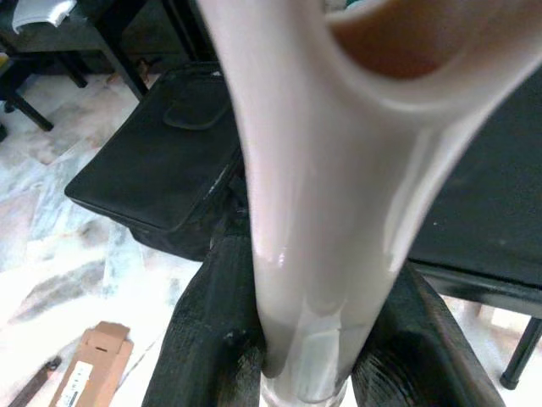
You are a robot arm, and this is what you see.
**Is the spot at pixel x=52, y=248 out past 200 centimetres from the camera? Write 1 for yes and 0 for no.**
0

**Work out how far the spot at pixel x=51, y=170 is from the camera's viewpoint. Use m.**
1.279 metres

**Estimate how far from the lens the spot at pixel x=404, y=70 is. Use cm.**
5.0 centimetres

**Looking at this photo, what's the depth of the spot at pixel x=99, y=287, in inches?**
37.3 inches

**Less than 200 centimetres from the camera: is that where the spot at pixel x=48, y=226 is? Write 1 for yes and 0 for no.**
1

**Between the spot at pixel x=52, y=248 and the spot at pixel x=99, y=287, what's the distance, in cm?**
25.3 centimetres

